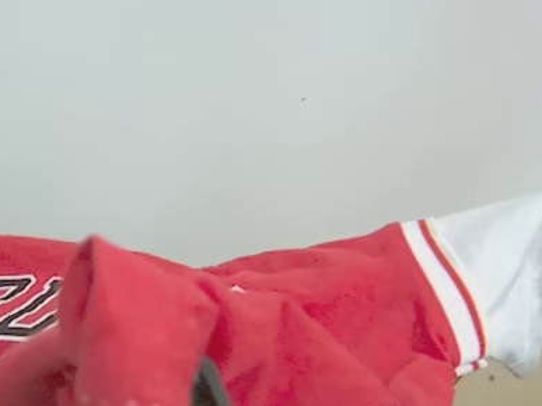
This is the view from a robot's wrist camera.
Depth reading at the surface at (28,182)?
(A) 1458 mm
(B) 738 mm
(B) 738 mm
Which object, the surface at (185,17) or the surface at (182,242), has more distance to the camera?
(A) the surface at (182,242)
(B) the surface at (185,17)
(A) the surface at (182,242)
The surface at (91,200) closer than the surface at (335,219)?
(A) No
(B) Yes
(B) Yes
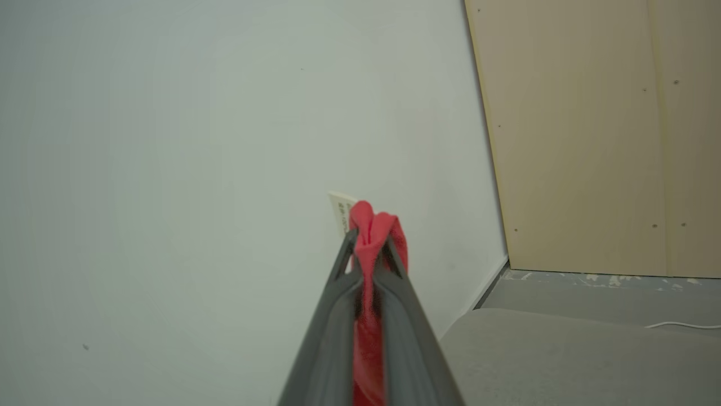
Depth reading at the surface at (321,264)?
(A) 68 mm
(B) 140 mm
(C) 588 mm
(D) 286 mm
(C) 588 mm
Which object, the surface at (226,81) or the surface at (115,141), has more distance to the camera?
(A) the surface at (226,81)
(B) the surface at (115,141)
(A) the surface at (226,81)
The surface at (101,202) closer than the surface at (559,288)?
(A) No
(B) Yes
(B) Yes
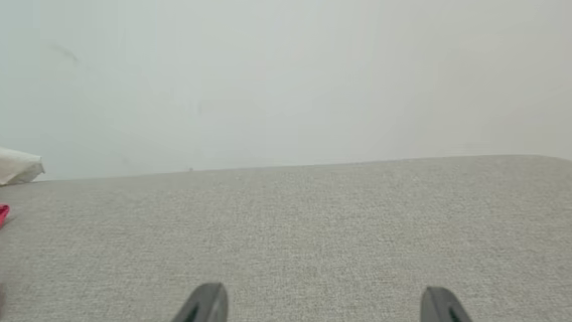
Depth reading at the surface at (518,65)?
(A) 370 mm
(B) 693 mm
(B) 693 mm
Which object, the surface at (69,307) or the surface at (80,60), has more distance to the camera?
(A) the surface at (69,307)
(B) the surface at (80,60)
(B) the surface at (80,60)
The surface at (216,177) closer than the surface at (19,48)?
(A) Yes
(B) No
(A) Yes
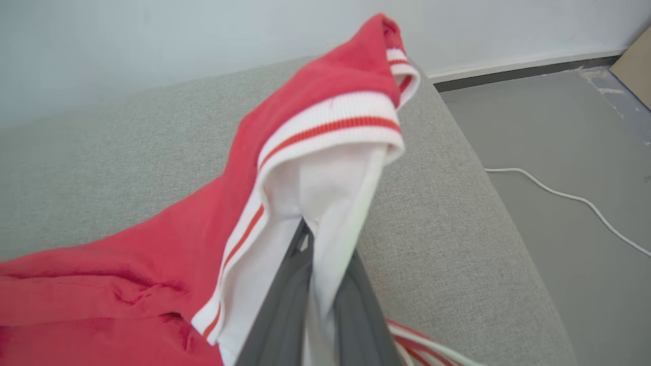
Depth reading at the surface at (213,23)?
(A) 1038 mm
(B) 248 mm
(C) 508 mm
(C) 508 mm
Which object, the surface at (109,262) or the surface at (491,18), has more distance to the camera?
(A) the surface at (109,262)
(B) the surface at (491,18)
(B) the surface at (491,18)
